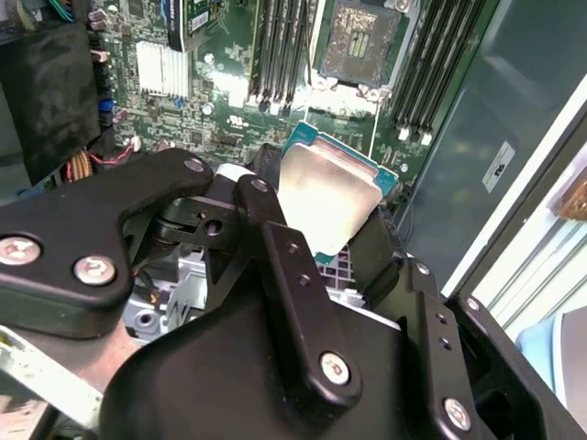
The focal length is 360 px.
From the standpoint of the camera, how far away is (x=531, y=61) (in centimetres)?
21.6

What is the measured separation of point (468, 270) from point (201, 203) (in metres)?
0.19

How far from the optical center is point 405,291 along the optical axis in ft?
0.37

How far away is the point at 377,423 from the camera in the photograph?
0.07 m

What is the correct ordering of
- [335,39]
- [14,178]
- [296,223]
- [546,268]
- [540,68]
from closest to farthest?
[296,223]
[540,68]
[14,178]
[335,39]
[546,268]

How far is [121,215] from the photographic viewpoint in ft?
0.25

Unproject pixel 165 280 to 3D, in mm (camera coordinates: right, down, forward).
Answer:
(-127, 63, 362)

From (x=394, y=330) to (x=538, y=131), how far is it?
164 mm

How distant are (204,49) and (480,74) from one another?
0.22m

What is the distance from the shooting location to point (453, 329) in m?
0.10

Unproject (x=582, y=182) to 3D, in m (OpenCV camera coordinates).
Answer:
(0.288, -0.034, 0.356)

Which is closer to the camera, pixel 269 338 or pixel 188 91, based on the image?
pixel 269 338

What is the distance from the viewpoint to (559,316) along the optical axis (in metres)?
0.28

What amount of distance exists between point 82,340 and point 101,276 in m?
0.01

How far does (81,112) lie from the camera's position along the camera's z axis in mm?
301

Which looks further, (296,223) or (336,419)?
(296,223)

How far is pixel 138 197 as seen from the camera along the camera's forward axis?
0.08 m

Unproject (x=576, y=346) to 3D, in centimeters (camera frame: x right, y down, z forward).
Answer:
(21.2, 9.6, 26.8)

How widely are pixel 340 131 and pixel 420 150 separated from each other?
79 mm

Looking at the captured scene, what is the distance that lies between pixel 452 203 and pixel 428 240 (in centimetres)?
4.4

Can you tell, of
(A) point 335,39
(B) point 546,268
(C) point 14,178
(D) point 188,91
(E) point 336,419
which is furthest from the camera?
(B) point 546,268

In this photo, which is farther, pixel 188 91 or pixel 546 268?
pixel 546 268

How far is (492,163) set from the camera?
0.23m
